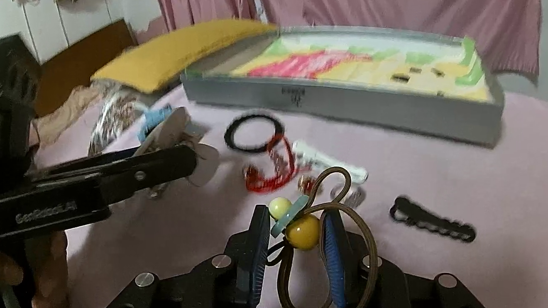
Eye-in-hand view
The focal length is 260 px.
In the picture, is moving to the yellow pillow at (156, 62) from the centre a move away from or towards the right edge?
away from
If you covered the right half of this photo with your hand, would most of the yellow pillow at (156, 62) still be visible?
yes
